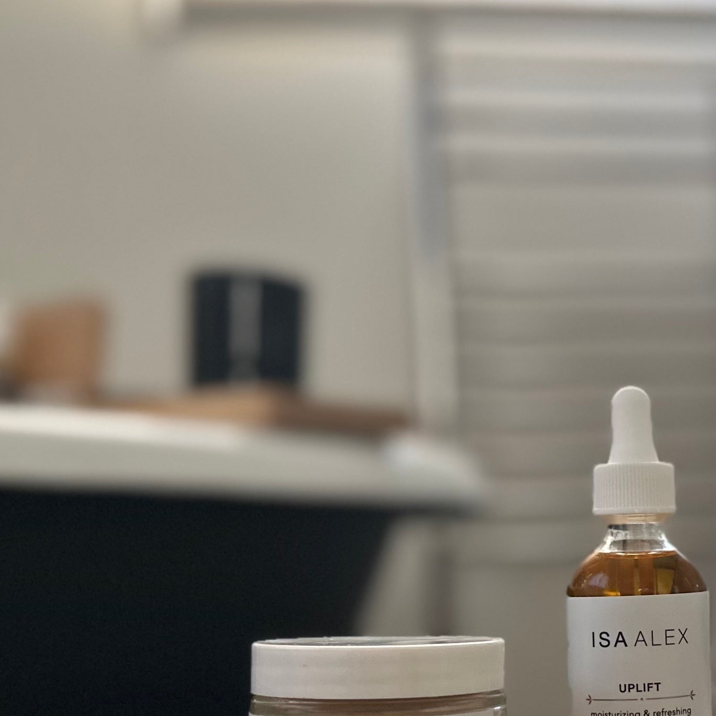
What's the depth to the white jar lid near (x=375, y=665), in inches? 19
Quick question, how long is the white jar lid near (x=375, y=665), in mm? 61
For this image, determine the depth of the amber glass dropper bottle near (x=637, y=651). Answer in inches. 21
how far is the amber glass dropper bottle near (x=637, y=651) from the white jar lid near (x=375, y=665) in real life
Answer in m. 0.08
